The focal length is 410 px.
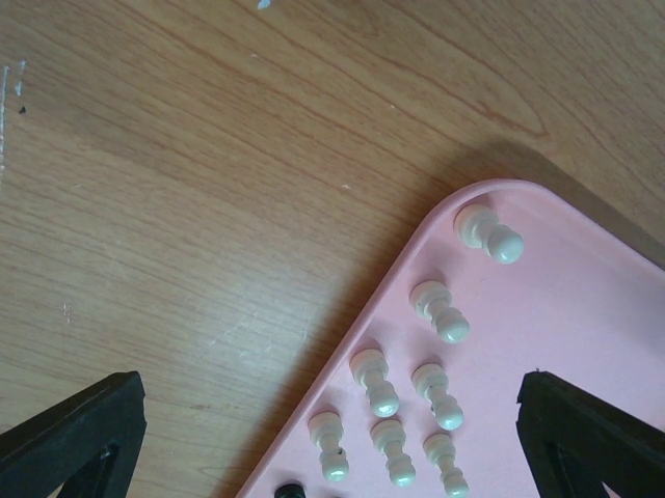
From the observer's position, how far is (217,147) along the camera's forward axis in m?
0.133

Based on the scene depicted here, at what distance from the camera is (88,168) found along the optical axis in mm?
129

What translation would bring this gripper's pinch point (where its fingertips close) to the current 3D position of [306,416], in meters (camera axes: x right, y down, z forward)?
(-0.011, 0.040, 0.088)

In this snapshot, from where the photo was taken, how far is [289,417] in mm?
187

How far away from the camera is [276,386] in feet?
0.584

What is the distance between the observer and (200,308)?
0.156m

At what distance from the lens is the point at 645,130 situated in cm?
15.7

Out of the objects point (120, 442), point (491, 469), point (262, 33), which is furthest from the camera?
point (491, 469)

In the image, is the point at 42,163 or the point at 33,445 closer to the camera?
the point at 33,445

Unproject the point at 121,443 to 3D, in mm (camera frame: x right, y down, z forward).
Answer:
(-44, 41, 85)

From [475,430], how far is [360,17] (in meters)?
0.197

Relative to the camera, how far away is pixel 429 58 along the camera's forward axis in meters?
0.133

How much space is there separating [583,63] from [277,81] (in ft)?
0.354

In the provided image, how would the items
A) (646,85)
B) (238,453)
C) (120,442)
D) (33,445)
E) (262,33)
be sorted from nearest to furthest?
(33,445), (120,442), (262,33), (646,85), (238,453)

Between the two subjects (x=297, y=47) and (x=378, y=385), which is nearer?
(x=297, y=47)

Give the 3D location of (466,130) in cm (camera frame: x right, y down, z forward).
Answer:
(4.9, -4.3, 14.5)

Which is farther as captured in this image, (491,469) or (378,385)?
(491,469)

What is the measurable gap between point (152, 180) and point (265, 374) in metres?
0.092

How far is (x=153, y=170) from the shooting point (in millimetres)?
133

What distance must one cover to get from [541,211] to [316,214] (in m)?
0.088

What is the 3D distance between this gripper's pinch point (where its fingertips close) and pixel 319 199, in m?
0.074

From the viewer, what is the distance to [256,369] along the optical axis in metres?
0.172

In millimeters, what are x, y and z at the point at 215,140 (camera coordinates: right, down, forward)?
(-37, -36, 132)

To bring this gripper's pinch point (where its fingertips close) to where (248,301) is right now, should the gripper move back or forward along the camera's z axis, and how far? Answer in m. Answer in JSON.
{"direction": "forward", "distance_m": 0.063}

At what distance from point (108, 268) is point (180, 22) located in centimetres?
8.5

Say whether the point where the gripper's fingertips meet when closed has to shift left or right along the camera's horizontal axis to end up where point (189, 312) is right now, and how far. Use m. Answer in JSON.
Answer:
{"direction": "left", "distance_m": 0.054}

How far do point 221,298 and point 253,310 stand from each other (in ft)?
0.043
